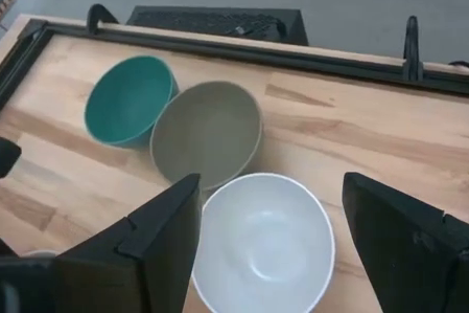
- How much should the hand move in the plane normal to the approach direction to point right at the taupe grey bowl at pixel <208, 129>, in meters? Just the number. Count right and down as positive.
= [-0.055, 0.114]
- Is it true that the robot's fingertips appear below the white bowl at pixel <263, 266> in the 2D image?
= no
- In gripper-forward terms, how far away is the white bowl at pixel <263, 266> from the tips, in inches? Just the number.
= 8.4
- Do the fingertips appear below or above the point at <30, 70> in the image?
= below
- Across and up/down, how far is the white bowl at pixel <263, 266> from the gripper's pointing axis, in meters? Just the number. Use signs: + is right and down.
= [0.017, 0.233]
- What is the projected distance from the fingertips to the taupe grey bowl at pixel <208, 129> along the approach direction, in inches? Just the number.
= 13.5
